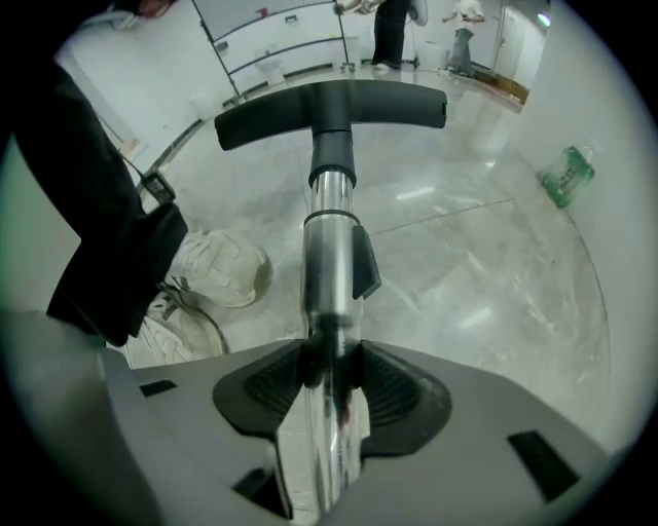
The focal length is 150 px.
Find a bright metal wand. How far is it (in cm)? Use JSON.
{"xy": [330, 237], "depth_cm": 10.5}
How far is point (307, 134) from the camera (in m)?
0.377
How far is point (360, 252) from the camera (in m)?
0.108
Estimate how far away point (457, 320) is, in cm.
16.9
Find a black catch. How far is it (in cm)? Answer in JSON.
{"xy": [363, 261], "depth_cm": 10.6}
